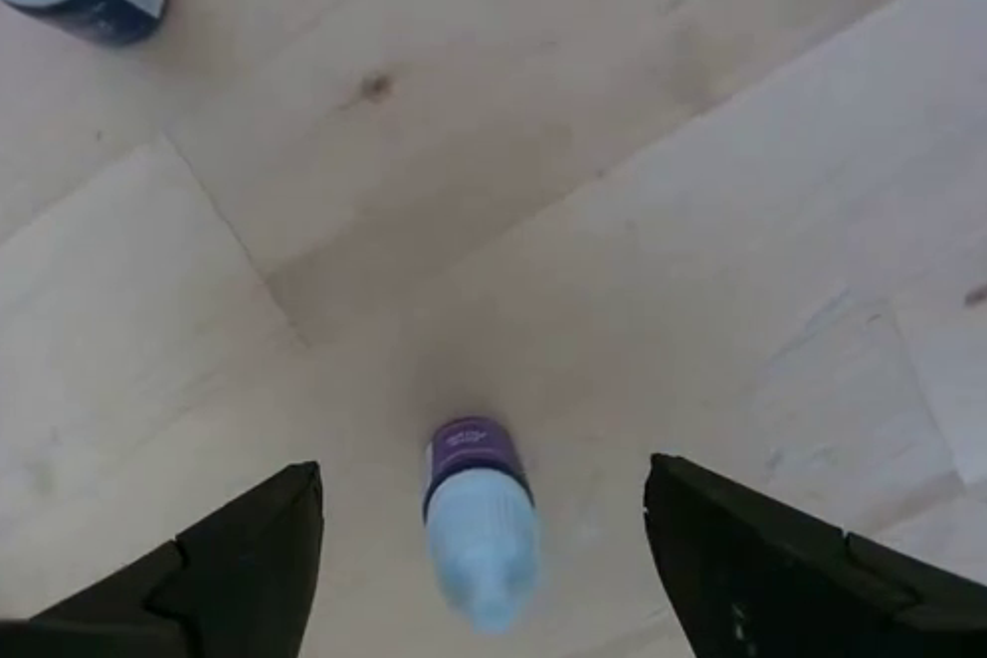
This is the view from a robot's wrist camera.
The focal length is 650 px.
Q: Tell the distance of the fingers tips to the purple cap at pixel (476, 519).
A: ~1.6cm
